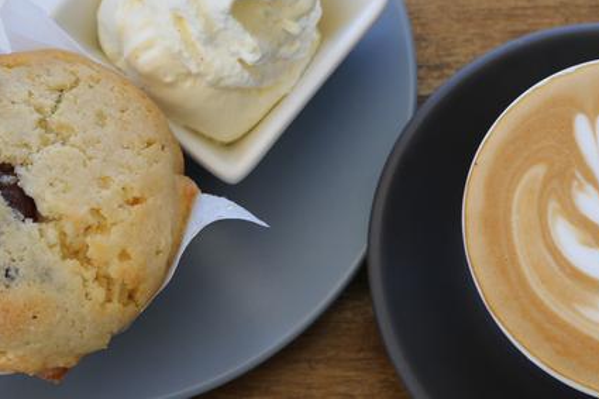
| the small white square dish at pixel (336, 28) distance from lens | 0.430 m |
